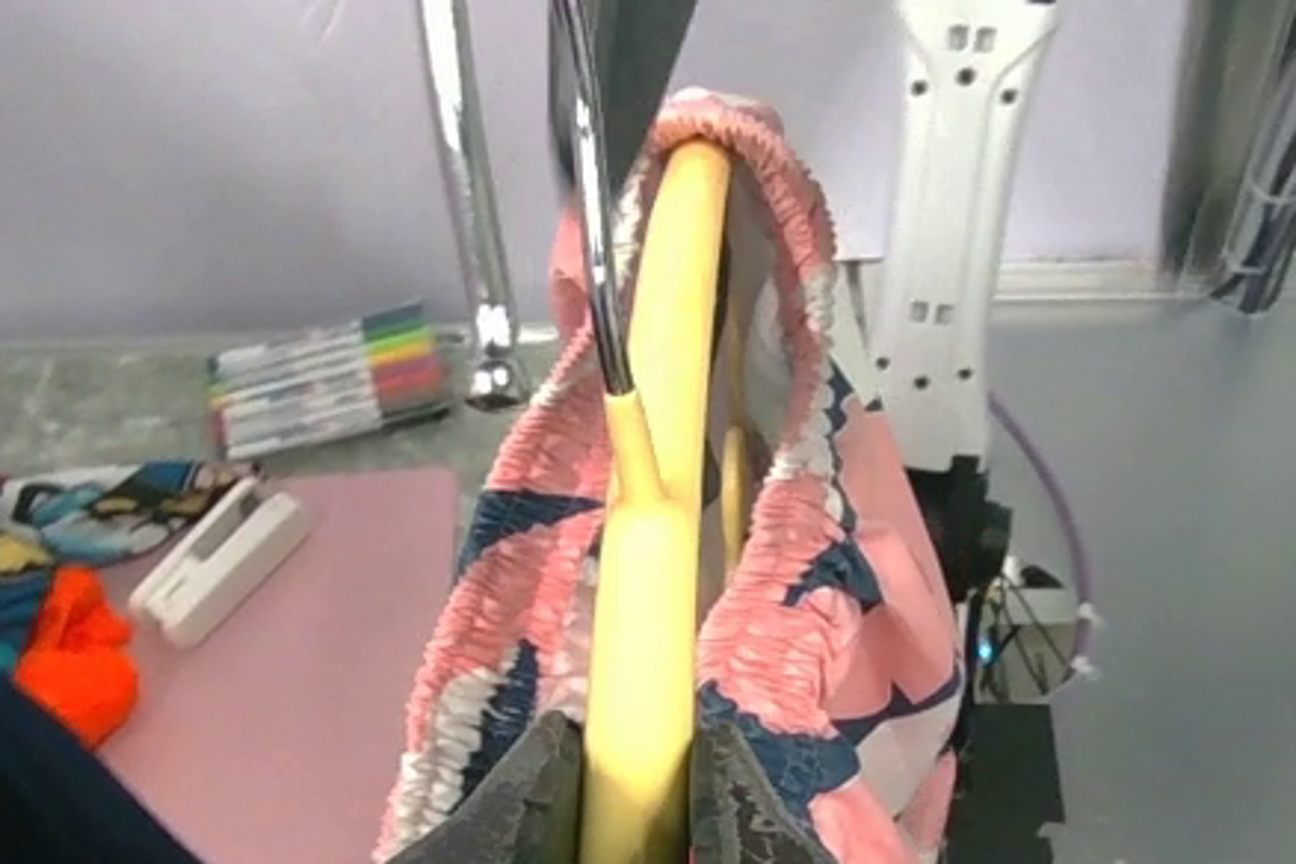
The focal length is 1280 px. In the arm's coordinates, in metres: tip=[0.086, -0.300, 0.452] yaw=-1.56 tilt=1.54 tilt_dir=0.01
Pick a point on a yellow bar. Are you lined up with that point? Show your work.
Yellow bar: at (634, 829)
Spot straight below the gripper: (646, 743)
Gap right in the picture: about 0.001 m
Gap up in the picture: about -0.020 m
Picture right, in the arm's axes = (cos(yaw), sin(yaw)) = (cos(-1.56), sin(-1.56)) = (0.011, -1.000)
Picture up, in the arm's axes = (-sin(yaw), cos(yaw)) = (1.000, 0.011)
Move = gap right * picture right + gap up * picture up = 0.001 * (0.011, -1.000) + (-0.020) * (1.000, 0.011) = (-0.020, -0.001) m
Target = tip + move = (0.086, -0.300) + (-0.020, -0.001) = (0.066, -0.301) m
Distance to move = sqrt((-0.020)^2 + (-0.001)^2) = 0.02002 m
Lined up (within 0.02 m)? 0.02002 >= 0.02, so no
